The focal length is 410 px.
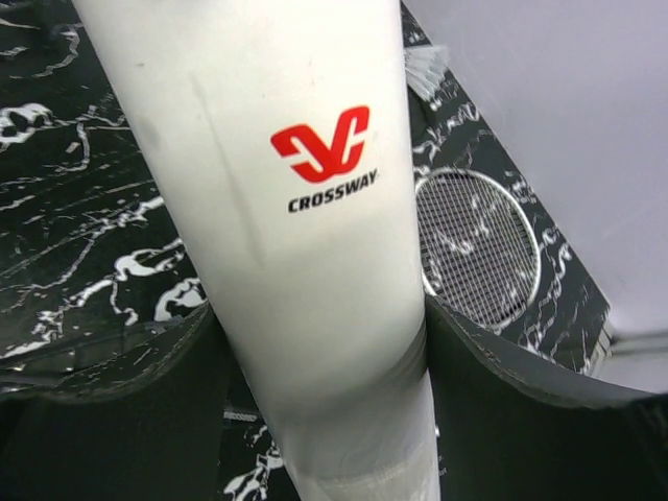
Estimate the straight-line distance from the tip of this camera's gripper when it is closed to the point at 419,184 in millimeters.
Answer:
359

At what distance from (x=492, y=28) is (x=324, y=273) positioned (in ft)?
1.901

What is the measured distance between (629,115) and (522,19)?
0.178 metres

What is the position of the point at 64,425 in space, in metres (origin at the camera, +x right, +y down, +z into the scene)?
(-0.034, 0.021, 0.050)

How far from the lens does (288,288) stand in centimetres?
9.3

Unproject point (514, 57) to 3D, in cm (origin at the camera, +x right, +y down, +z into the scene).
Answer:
(23.5, -26.3, 54.0)

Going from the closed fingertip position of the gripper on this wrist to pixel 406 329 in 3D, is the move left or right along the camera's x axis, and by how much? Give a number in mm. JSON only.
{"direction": "right", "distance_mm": 21}

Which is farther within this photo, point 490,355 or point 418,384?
point 418,384

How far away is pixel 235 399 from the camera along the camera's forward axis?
0.305 m

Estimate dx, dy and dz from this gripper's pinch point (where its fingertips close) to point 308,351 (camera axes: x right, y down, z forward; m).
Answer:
(-0.006, 0.005, -0.046)

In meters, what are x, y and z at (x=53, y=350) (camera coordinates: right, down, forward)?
(-0.177, 0.059, 0.252)

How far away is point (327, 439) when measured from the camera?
125 millimetres

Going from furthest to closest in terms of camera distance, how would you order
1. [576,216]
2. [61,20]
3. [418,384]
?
[576,216] → [61,20] → [418,384]

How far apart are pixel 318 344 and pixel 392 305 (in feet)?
0.071

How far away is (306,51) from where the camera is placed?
0.070 m

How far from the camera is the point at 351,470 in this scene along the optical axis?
134mm

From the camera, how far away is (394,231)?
0.319 feet

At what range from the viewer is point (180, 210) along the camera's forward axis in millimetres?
89

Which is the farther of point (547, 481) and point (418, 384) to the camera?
point (418, 384)

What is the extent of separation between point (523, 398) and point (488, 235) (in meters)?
0.493

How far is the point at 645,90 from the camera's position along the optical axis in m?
0.470

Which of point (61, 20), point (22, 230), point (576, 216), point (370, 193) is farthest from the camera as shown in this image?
point (576, 216)

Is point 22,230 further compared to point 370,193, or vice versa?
point 22,230

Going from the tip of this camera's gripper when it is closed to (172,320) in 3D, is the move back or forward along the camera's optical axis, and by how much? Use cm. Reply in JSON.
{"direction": "forward", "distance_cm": 14.1}

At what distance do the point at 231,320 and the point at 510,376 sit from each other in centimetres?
6.8

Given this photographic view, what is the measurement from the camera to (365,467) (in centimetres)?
13.4

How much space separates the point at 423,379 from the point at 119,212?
0.268m
